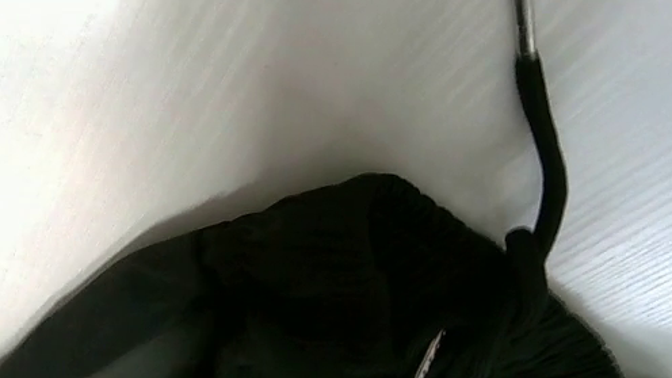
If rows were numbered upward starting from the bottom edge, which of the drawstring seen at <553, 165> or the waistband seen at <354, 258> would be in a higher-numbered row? the drawstring
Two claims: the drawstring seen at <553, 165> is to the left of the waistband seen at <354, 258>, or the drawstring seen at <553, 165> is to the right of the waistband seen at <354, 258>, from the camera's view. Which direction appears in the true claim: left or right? right
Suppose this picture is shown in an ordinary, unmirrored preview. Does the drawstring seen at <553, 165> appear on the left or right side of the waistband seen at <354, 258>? right
